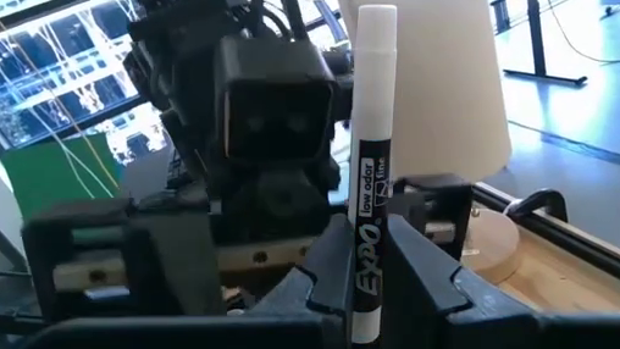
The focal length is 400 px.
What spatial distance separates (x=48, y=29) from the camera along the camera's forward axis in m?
2.812

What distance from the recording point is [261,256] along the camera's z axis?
0.169 meters

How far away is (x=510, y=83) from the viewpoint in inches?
124.57

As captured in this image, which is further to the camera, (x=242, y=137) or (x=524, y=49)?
(x=524, y=49)

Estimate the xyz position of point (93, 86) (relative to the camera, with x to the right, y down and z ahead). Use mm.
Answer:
(-1612, -662, 3007)

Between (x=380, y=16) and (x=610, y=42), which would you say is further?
(x=610, y=42)

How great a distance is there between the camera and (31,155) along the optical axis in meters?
2.584

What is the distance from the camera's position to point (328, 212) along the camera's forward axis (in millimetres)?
176

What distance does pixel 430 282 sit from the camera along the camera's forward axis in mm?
67

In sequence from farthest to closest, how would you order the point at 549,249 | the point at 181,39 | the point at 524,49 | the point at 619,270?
the point at 524,49 > the point at 549,249 > the point at 619,270 > the point at 181,39

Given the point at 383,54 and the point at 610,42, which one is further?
the point at 610,42

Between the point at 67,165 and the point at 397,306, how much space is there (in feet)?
9.722

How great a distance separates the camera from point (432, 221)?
7.34 inches

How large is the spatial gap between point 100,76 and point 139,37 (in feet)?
10.581

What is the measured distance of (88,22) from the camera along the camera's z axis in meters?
2.866

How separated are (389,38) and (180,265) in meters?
0.100

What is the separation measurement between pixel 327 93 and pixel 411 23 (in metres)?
0.264

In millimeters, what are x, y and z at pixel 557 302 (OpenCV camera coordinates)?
(301, 155, 465)

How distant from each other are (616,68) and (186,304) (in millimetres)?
3514

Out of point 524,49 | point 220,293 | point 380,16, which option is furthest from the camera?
point 524,49

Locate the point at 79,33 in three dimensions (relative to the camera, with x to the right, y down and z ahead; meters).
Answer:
(-1.642, -1.010, 2.873)

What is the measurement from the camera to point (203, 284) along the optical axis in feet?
0.445

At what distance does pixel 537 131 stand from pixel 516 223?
218.1cm
